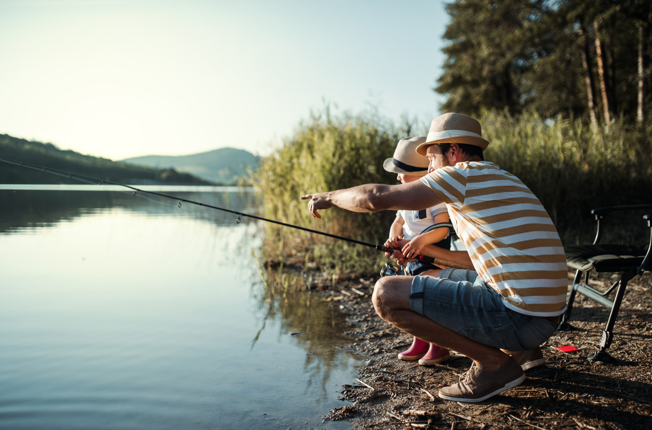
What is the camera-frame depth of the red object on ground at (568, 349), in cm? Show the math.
Edges: (555, 348), (578, 350)
Physical span across the line of sight ≈ 14.9 cm
Span in the image = √((578 - 555)² + (350 - 348)²) = 23 px
Focal length ≈ 420 px
Distance = focal length × physical span / span in the image = 420 × 14.9 / 23 = 272.1 cm
